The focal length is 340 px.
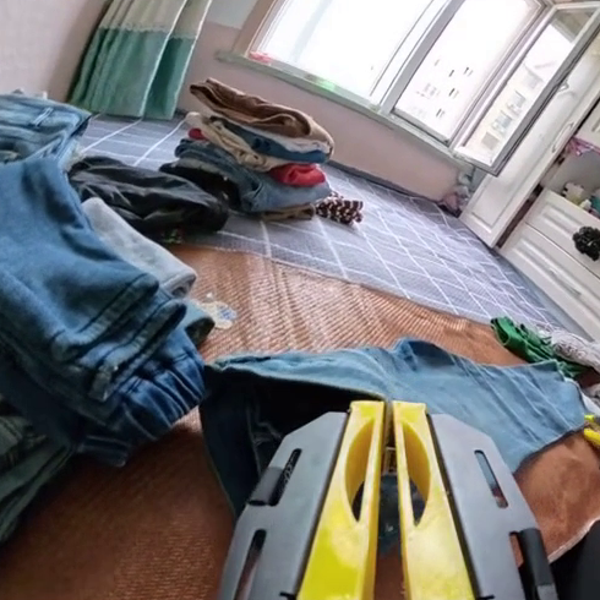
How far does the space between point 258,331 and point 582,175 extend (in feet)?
11.927

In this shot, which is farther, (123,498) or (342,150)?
(342,150)

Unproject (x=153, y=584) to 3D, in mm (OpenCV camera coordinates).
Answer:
(-182, 280, 276)

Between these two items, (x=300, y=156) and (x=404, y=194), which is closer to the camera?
(x=300, y=156)

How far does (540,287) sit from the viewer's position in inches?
101.38

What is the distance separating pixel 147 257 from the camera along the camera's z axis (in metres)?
0.600

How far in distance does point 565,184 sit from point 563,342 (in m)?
2.153

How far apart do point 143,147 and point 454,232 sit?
2.827m

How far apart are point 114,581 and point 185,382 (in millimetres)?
246

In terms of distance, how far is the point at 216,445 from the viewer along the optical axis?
0.426 metres

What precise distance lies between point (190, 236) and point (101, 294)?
2.138ft

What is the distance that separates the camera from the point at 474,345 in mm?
1203

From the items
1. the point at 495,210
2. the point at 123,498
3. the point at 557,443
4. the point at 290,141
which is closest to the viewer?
the point at 123,498

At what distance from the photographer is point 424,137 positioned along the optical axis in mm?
3530

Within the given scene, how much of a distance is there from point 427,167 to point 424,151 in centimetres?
21.0

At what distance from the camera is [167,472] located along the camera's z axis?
402mm

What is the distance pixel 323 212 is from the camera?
175.8 centimetres

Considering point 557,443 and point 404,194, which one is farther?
point 404,194

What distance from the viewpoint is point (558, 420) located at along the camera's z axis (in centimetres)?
89.1

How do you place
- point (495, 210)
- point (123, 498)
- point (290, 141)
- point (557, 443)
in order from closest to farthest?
point (123, 498)
point (557, 443)
point (290, 141)
point (495, 210)

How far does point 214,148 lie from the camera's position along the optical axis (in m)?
1.315

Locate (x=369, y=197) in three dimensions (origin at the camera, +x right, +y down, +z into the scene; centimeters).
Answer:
(53.8, -87.4, 287.6)

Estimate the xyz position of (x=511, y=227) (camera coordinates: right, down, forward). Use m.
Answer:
(1.998, -0.836, 3.003)
